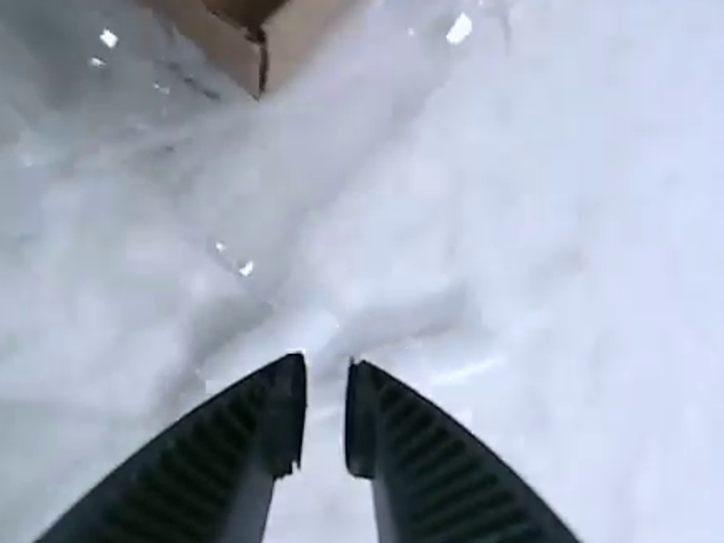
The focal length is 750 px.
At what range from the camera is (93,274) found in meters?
0.20

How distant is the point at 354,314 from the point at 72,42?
107 millimetres

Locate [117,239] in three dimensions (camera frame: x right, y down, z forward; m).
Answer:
(-0.067, -0.009, 0.205)

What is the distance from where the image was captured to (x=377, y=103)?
217mm

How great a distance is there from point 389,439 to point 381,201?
0.353 ft

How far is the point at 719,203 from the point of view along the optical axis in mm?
227

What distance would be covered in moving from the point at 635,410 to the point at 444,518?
14.1 centimetres

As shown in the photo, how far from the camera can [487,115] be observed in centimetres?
22.1

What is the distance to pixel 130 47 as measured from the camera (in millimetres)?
208

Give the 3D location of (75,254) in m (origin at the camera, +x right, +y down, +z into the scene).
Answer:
(-0.078, -0.004, 0.204)

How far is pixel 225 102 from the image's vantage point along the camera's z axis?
211 mm

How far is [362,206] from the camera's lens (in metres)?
0.21

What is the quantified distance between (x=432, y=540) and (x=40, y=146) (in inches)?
6.32

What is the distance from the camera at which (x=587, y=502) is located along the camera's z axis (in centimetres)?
21.8

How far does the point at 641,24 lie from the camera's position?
22.7cm

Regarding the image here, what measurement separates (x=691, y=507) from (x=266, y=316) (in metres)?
0.14

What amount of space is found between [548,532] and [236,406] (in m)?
0.06

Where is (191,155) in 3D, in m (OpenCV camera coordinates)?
(-0.047, -0.032, 0.209)
